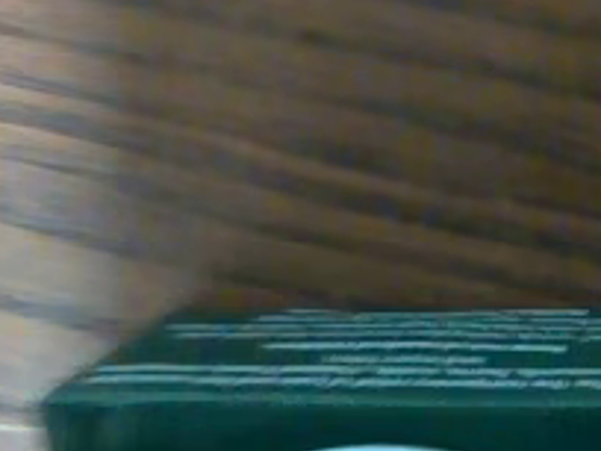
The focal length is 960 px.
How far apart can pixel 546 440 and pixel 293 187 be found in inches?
1.66

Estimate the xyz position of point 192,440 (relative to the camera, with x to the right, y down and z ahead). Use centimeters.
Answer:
(-0.8, 1.8, 8.3)

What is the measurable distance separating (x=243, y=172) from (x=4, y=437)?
45 mm

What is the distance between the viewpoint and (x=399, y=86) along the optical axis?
98mm

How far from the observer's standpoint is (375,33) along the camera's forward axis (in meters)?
0.097

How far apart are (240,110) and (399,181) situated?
0.018 m

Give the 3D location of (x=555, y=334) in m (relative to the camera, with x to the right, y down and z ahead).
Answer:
(0.025, 0.011, 0.090)

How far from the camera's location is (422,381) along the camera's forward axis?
0.265ft

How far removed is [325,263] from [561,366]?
3.2 centimetres

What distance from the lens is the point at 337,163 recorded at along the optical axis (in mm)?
102

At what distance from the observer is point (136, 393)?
0.279 ft

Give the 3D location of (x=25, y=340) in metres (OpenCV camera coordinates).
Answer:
(-0.030, 0.013, 0.118)

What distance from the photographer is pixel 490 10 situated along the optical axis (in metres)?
0.093

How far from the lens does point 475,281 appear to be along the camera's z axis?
9.9 cm

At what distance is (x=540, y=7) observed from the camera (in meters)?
0.091

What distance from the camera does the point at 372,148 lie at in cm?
10.0

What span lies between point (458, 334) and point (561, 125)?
2.3 centimetres
